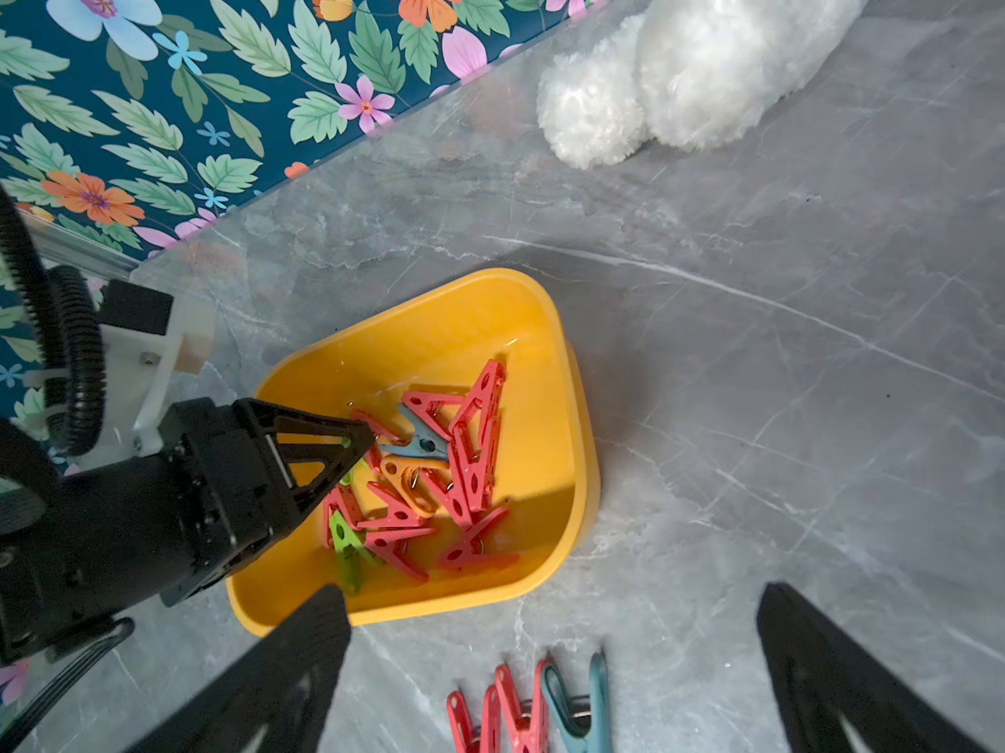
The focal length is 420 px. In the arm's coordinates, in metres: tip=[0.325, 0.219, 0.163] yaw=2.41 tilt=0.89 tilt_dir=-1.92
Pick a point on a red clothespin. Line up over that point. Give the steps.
Red clothespin: at (384, 542)
Spot straight below the gripper: (663, 563)
Offset right in the picture ≈ -0.184 m
Offset up in the picture ≈ 0.007 m
Picture right, in the arm's axes = (cos(yaw), sin(yaw)) = (cos(2.41), sin(2.41)) = (-0.744, 0.668)
Picture up, in the arm's axes = (-sin(yaw), cos(yaw)) = (-0.668, -0.744)
Move = offset right × picture right + offset up × picture up = -0.184 × (-0.744, 0.668) + 0.007 × (-0.668, -0.744) = (0.132, -0.128) m
Target = tip + move = (0.325, 0.219) + (0.132, -0.128) = (0.457, 0.091) m
Length of the move = √(0.132² + (-0.128)²) = 0.184 m
Already lined up (within 0.02 m)? 0.184 ≥ 0.02, so no
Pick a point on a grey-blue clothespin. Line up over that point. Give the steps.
Grey-blue clothespin: at (426, 445)
Spot straight below the gripper: (663, 563)
Offset right in the picture ≈ -0.153 m
Offset up in the picture ≈ 0.067 m
Picture right, in the arm's axes = (cos(yaw), sin(yaw)) = (cos(2.41), sin(2.41)) = (-0.744, 0.668)
Picture up, in the arm's axes = (-sin(yaw), cos(yaw)) = (-0.668, -0.744)
Move = offset right × picture right + offset up × picture up = -0.153 × (-0.744, 0.668) + 0.067 × (-0.668, -0.744) = (0.069, -0.152) m
Target = tip + move = (0.325, 0.219) + (0.069, -0.152) = (0.394, 0.067) m
Length of the move = √(0.069² + (-0.152)²) = 0.167 m
Already lined up (within 0.02 m)? 0.167 ≥ 0.02, so no
